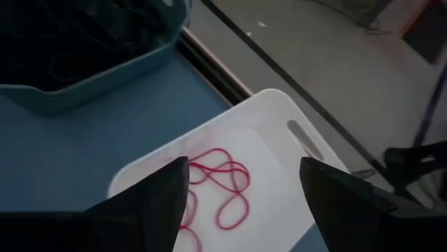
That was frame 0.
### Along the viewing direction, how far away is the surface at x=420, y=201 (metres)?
approx. 1.491 metres

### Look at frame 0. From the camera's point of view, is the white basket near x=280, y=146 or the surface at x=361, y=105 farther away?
the surface at x=361, y=105

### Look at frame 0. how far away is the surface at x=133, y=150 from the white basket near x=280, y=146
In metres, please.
approx. 0.172 metres

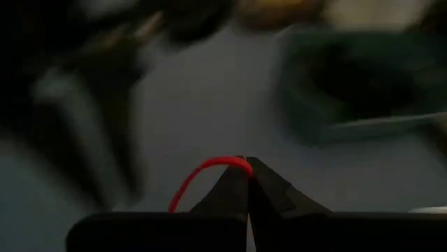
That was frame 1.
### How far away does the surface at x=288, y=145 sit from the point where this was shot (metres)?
approx. 0.276 metres

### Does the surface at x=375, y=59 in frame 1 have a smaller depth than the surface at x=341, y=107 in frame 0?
yes

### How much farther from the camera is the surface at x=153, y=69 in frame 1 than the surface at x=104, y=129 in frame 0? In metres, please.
0.096 metres

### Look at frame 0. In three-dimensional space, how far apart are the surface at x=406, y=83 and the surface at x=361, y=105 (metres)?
approx. 0.689 metres

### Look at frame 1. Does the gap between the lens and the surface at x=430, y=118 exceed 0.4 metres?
no

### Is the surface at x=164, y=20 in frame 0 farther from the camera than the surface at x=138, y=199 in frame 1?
yes

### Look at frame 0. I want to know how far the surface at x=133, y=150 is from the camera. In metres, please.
approx. 0.251 metres

